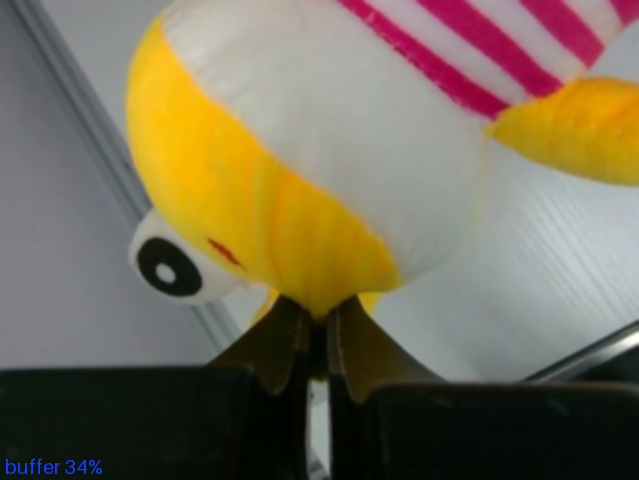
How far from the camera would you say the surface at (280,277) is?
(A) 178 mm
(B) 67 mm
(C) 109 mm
C

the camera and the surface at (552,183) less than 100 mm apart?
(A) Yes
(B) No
B

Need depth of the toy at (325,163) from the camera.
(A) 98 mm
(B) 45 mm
A

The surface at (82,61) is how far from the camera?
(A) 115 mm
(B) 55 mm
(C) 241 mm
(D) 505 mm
D

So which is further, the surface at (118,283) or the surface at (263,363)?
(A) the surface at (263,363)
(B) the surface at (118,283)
B

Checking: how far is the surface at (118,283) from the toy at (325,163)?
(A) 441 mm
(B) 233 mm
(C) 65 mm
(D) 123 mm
A

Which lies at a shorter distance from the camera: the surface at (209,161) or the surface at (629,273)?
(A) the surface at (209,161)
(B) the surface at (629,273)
A

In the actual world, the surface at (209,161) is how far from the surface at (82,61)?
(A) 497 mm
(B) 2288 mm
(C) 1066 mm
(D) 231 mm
A

